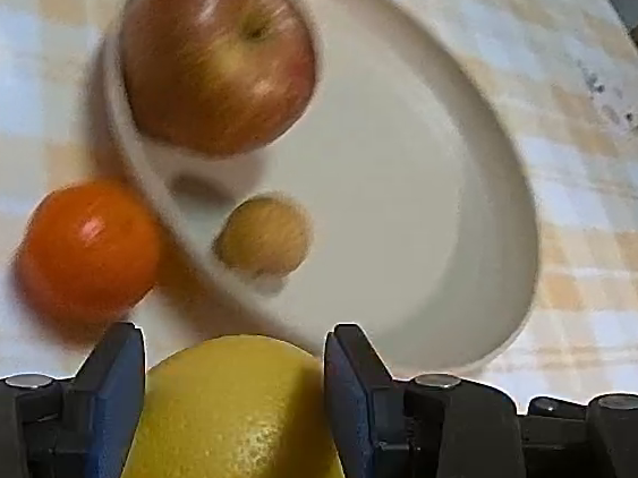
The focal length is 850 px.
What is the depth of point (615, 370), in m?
0.364
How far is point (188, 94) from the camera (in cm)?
25.7
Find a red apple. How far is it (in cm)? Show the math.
Position in the image: (220, 56)
Edges: (123, 70), (314, 46)
Size in the image = √((314 - 123)² + (70 - 46)²) = 193 px
True size ≈ 6.3 cm
Depth = focal length · true size / size in the image = 850 · 6.3 / 193 = 27.7 cm
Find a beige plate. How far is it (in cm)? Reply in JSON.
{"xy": [408, 178], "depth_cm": 35.5}
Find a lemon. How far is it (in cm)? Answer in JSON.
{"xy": [232, 475], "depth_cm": 14.5}
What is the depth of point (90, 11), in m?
0.318
